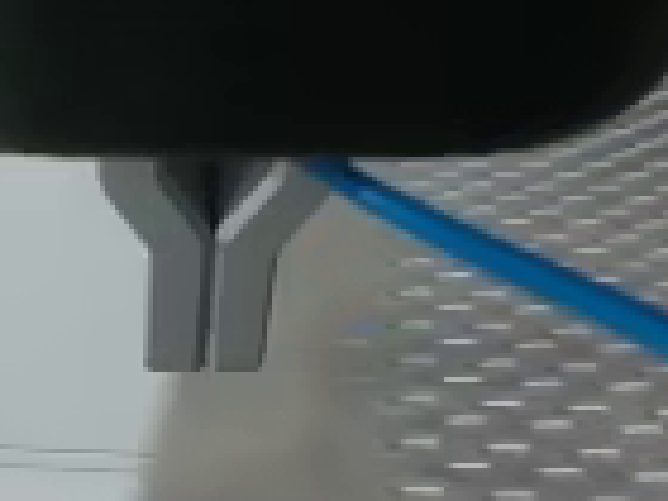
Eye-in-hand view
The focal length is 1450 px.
closer one (the spot at pixel (26, 178), the spot at pixel (207, 465)): The spot at pixel (207, 465).
extra depth of the spot at pixel (97, 493) over the spot at pixel (489, 212): 102.0 cm.
deeper of the spot at pixel (532, 317) and the spot at pixel (102, 469): The spot at pixel (102, 469).
camera depth of the spot at pixel (350, 298): 42.1 cm.
